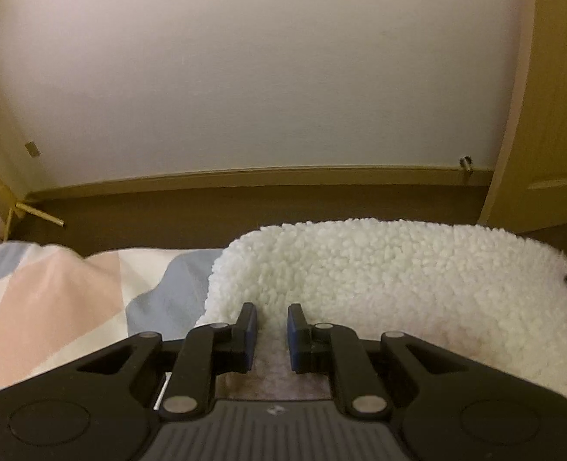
| farther item, pixel (x=170, y=243) vs pixel (x=461, y=6) | Pixel (x=170, y=243) |
| estimated 3D distance, pixel (x=461, y=6) to pixel (x=160, y=19) | 91cm |
| pixel (x=80, y=3) depth estimate | 72cm |
